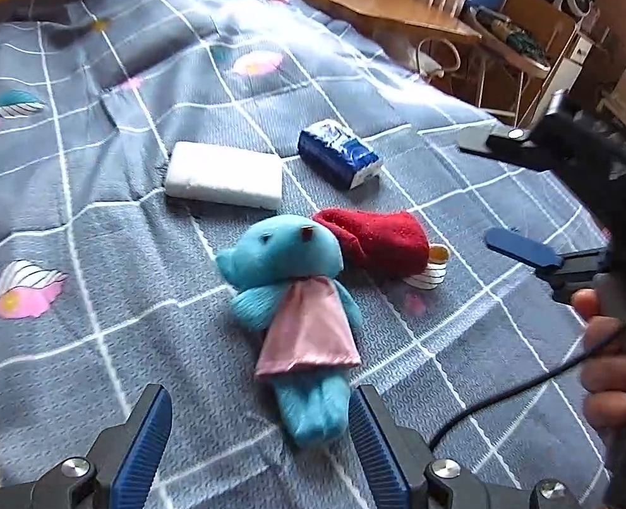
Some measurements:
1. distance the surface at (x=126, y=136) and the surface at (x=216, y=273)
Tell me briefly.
18.5 cm or so.
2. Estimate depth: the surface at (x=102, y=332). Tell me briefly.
The surface at (x=102, y=332) sits about 22.2 cm away.
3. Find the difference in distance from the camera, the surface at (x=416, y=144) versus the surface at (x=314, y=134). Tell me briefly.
My estimate is 7.7 cm.
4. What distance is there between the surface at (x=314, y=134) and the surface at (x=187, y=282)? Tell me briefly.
I'd say 19.7 cm.
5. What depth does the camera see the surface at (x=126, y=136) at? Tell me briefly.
Somewhere near 33.8 cm.
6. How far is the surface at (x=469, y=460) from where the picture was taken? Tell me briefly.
Approximately 22.7 cm.
